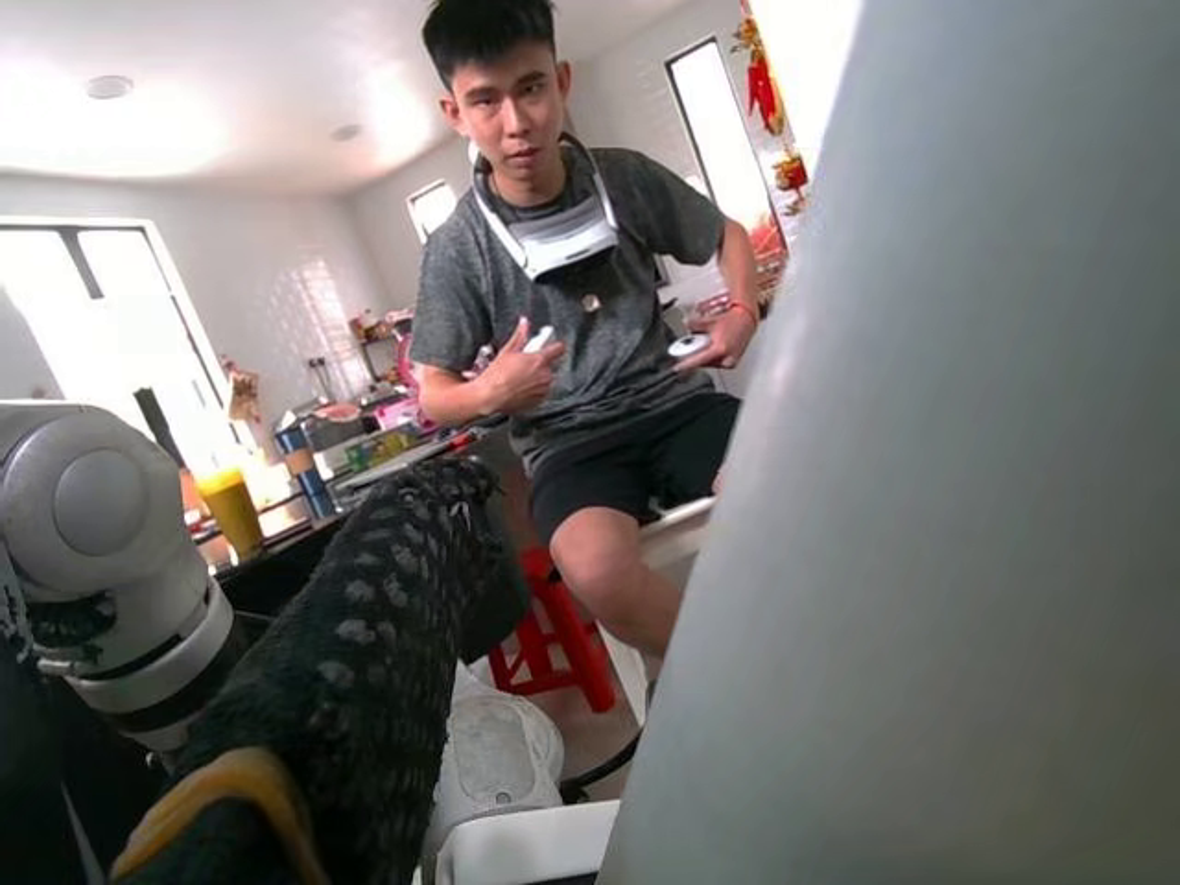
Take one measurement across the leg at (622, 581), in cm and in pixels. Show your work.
Real size ≈ 8.9 cm
Opposite edges: (585, 604), (647, 567)
Size in pixels = √((647 − 585)² + (604 − 567)²) = 72 px
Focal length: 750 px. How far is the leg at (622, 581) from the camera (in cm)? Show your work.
Distance from the camera = focal length × real size ÷ size in pixels = 750 × 8.9 ÷ 72 = 92.7 cm
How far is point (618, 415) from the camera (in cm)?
103.7
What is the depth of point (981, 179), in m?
0.047
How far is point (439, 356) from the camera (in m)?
1.034
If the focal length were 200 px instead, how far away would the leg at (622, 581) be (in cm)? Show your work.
Distance from the camera = focal length × real size ÷ size in pixels = 200 × 8.9 ÷ 72 = 24.7 cm
